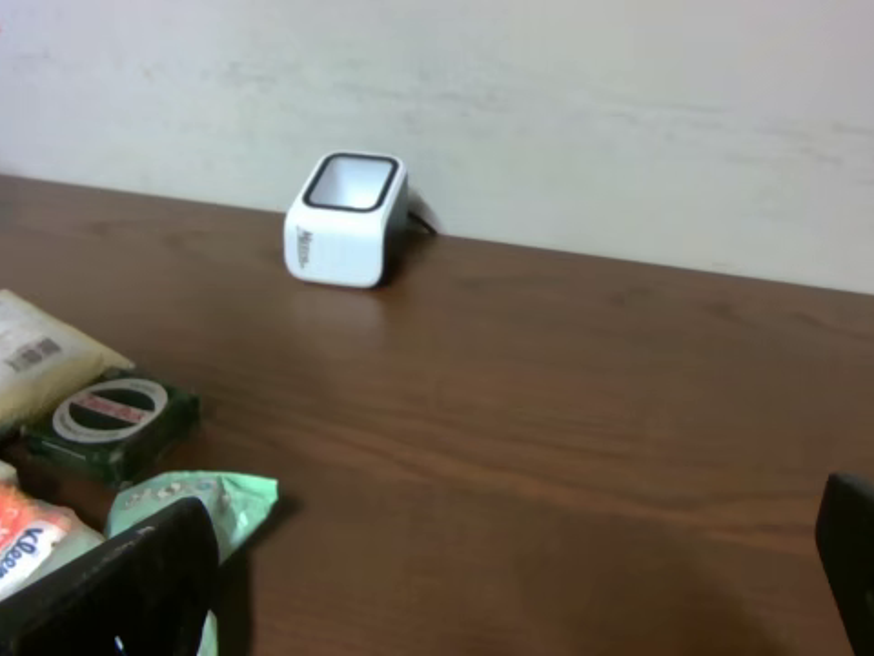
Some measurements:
- which closer to hand, the mint packet or the small barcode near <40, 348>: The mint packet
